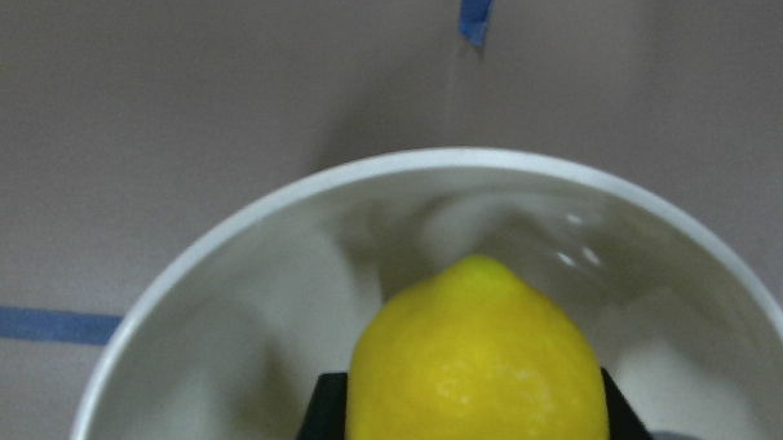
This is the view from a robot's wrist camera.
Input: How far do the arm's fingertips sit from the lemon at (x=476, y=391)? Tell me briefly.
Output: Around 41 mm to the lemon at (x=476, y=391).
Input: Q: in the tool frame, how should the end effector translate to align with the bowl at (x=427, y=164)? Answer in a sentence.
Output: Shift it 9 mm left and 63 mm up.
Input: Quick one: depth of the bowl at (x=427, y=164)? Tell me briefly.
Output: Depth: 151 mm.
